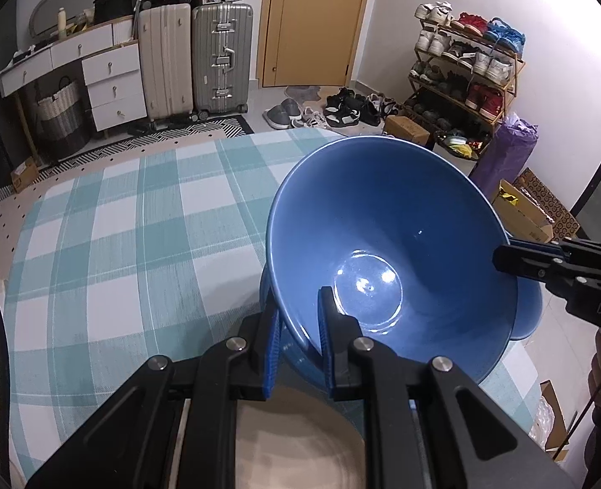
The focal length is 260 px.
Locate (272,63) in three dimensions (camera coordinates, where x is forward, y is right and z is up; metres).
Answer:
(2.126, -0.288, 1.821)

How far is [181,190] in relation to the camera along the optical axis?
44.6 centimetres

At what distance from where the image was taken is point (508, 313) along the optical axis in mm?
144

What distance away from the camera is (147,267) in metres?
0.338

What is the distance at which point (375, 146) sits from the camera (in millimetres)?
179

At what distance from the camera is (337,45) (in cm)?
219.2

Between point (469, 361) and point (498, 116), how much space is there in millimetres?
1808

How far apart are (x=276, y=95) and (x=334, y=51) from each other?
920 millimetres

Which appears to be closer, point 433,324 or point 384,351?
point 384,351

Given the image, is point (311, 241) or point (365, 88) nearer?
point (311, 241)

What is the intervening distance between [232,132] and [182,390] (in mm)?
1832

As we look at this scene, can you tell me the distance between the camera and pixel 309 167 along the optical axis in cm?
16.1

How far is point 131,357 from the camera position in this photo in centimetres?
25.4

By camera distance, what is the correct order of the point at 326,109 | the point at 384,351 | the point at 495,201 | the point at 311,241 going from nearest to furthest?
the point at 384,351 → the point at 311,241 → the point at 495,201 → the point at 326,109

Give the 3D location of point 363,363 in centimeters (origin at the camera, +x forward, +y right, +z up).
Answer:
(7.3, 2.0, -3.7)

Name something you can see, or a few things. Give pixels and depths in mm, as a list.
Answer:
- beige plate [295, 447]: 217 mm
- shoe rack [463, 72]: 1265 mm
- large blue bowl [383, 232]: 214 mm

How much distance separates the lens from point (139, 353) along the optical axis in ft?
0.856

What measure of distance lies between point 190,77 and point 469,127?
6.681ft
